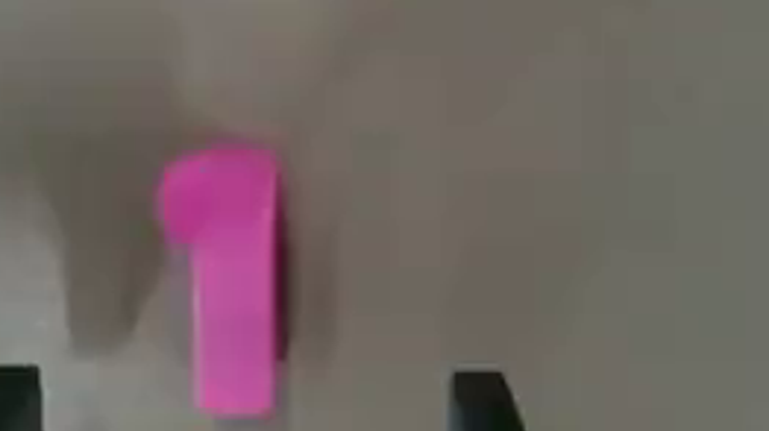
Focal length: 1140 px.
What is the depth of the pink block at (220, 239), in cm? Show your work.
Actual size: about 3.9 cm
Edge pixels: (220, 145), (220, 414)
Apparent size = 414 - 145 = 269 px
Distance = focal length * actual size / apparent size = 1140 * 3.9 / 269 = 16.5 cm
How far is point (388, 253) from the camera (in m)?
0.170
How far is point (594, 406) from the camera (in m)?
0.174
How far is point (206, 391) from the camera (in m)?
0.163
